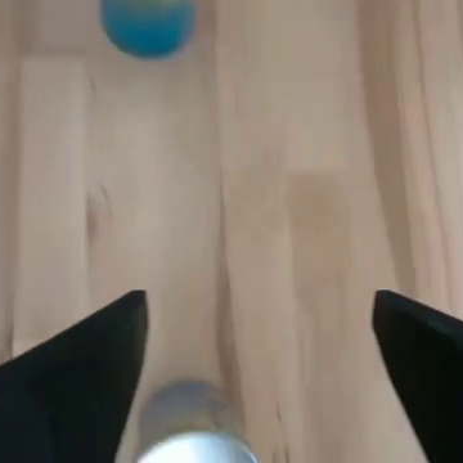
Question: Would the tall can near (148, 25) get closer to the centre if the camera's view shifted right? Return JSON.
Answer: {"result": "no"}

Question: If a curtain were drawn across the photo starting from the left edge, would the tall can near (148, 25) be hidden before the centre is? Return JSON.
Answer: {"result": "yes"}

